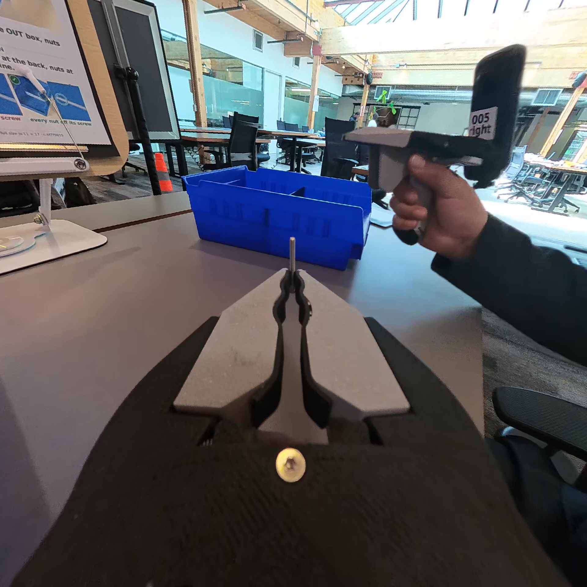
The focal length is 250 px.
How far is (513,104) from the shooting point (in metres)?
0.251

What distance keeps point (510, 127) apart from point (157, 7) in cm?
765.2

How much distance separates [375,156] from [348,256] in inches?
5.22

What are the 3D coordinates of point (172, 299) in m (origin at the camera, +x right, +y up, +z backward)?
(-0.143, -0.007, -0.291)

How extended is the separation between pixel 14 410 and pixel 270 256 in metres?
0.317

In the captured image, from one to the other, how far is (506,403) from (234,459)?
1.565 ft

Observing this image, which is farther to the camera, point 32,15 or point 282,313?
point 32,15

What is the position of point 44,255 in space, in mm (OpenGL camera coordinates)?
(-346, 52, -342)

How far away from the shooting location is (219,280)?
1.099 feet

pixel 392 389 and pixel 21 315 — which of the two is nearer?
pixel 392 389

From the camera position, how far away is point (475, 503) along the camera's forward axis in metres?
0.047

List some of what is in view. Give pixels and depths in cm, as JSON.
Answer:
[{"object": "thin upright steel screw", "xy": [292, 254], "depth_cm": 15.7}]

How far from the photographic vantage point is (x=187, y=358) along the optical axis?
78 mm

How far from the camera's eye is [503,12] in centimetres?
466.0

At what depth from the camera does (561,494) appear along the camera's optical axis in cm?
26.8

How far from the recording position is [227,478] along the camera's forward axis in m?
0.048

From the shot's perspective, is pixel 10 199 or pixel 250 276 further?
pixel 10 199

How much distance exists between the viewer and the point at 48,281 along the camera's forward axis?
299 millimetres
